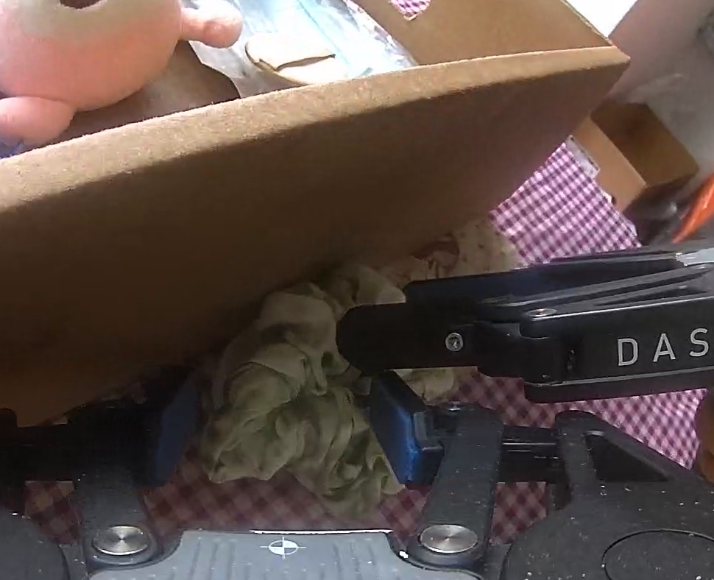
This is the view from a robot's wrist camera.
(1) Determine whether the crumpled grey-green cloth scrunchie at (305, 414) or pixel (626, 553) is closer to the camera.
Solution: Pixel (626, 553)
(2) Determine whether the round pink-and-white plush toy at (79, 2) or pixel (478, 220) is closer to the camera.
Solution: The round pink-and-white plush toy at (79, 2)
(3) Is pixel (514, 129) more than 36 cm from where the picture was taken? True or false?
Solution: False
